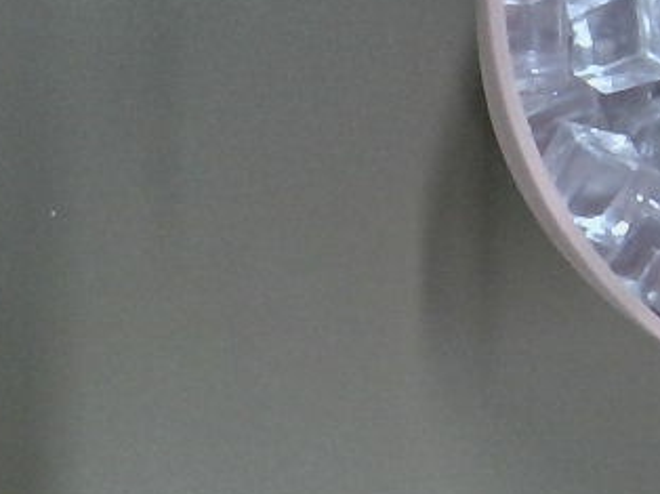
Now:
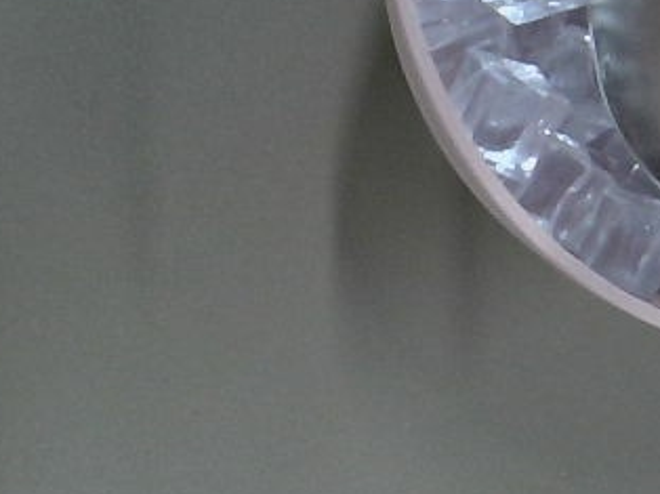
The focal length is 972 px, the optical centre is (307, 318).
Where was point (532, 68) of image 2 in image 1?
[621, 137]
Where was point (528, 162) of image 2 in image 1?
[618, 228]
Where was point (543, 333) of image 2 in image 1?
[624, 383]
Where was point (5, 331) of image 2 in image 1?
[109, 378]
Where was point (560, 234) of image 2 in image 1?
[647, 295]
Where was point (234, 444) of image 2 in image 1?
[323, 488]
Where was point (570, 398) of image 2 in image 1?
[650, 447]
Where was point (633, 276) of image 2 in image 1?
out of view
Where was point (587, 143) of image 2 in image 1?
out of view
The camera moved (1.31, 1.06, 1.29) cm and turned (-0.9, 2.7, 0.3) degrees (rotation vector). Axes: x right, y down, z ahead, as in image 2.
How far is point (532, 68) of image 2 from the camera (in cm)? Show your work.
Match in image 1: (621, 137)
Lens distortion: small
With the camera's turn undone = (621, 137) rotated by (0.9, -2.7, -0.3) degrees = (571, 122)
Shift in y = 122 - 68 = 54 px
Pixels from centre = 122 - 318 = -196 px
Depth = (focal length * move down - pixels from centre * move ahead) / shift = (972 * 1.06 - (-196) * 1.29) / 54 = (1030.32 - (-252.84)) / 54 = 1283.16 / 54 = 23.8 cm
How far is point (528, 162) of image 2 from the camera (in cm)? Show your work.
Match in image 1: (618, 228)
Lens distortion: small
With the camera's turn undone = (618, 228) rotated by (0.9, -2.7, -0.3) degrees = (568, 212)
Shift in y = 212 - 162 = 50 px
Pixels from centre = 212 - 318 = -106 px
Depth = (focal length * move down - pixels from centre * move ahead) / shift = (972 * 1.06 - (-106) * 1.29) / 50 = (1030.32 - (-136.74)) / 50 = 1167.06 / 50 = 23.3 cm
